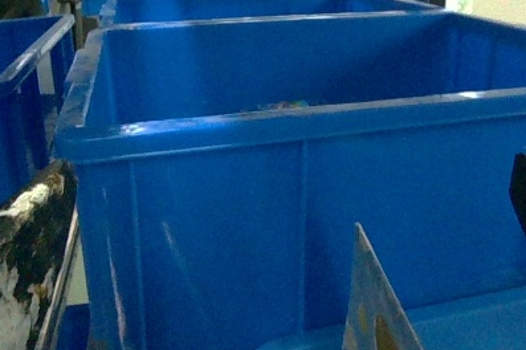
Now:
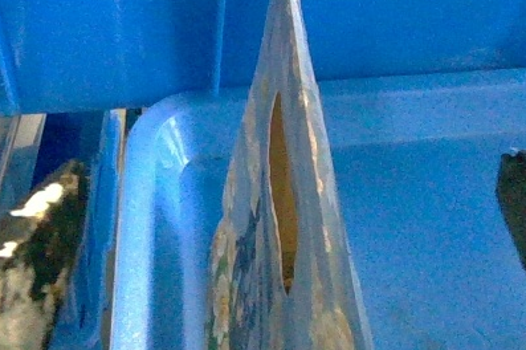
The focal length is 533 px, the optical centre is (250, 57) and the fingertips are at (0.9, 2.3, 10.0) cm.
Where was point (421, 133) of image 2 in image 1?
[489, 349]
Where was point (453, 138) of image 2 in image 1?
out of view
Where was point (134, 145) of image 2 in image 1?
out of view
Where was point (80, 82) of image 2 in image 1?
[195, 336]
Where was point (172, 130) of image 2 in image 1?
out of view
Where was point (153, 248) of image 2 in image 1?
out of view
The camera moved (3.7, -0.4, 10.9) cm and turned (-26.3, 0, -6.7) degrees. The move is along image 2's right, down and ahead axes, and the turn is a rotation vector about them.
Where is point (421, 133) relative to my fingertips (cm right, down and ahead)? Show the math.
Match in image 1: (489, 349)
Lens distortion: too large to triangulate
Estimated depth ~ 29.8 cm
Right of the camera = (x - centre x) * depth / focal length = (421 - 250) * 29.8 / 533 = 9.6 cm
Down from the camera = (y - centre y) * depth / focal length = (133 - 57) * 29.8 / 533 = 4.2 cm
From the fingertips = (right, down, depth) - fingertips = (9.6, 4.2, 29.8) - (0.9, 2.3, 10.0) = (8.7, 1.9, 19.8) cm
Between the fingers? no
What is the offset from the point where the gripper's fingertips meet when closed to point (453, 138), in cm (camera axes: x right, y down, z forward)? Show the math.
Match in image 1: out of view, so can't triangulate
Estimated depth ~ 30.2 cm
Right of the camera = (x - centre x) * depth / focal length = (453 - 250) * 30.2 / 533 = 11.5 cm
Down from the camera = (y - centre y) * depth / focal length = (138 - 57) * 30.2 / 533 = 4.6 cm
From the fingertips = (right, down, depth) - fingertips = (11.5, 4.6, 30.2) - (0.9, 2.3, 10.0) = (10.6, 2.3, 20.2) cm
Between the fingers? no
